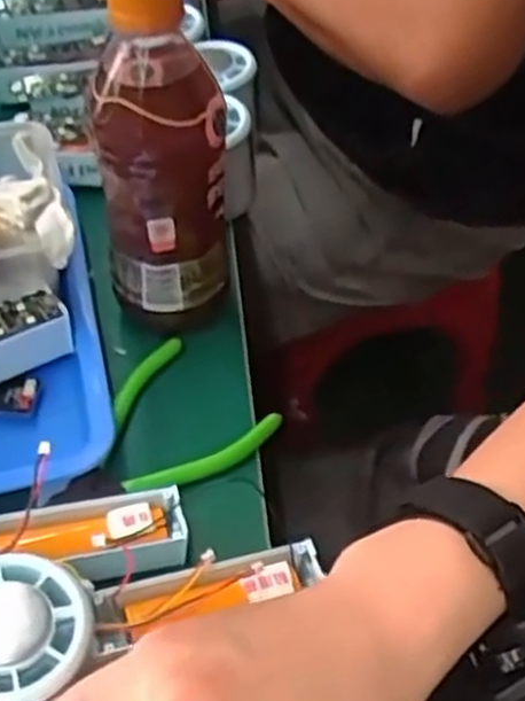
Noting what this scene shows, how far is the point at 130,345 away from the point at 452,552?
217mm

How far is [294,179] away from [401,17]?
0.25 meters

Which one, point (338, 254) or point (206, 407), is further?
point (338, 254)

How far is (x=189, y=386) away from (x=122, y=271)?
7.0cm

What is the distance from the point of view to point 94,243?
0.52 m

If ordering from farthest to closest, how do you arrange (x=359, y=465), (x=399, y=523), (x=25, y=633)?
(x=359, y=465), (x=399, y=523), (x=25, y=633)

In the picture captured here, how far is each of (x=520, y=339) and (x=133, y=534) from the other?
85.6cm

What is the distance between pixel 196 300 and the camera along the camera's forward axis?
42.8cm

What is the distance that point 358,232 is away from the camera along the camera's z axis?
2.450ft

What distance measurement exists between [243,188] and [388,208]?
0.28m

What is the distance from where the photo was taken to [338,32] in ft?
1.77

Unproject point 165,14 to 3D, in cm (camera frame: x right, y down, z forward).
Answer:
(-3.8, -13.3, 33.1)

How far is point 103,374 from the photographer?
1.363 feet

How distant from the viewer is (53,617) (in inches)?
11.58

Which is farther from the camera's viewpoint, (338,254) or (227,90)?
(338,254)

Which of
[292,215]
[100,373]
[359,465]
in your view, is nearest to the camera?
[100,373]

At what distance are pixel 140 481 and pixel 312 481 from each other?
148 millimetres

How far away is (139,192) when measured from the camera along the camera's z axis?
0.37 m

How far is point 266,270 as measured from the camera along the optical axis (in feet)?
2.43

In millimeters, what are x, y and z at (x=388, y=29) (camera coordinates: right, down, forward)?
(77, -197, 516)

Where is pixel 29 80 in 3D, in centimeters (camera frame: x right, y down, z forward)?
(-15.2, -17.5, 54.3)

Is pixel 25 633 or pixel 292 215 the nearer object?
pixel 25 633

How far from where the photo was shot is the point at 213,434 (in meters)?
0.43
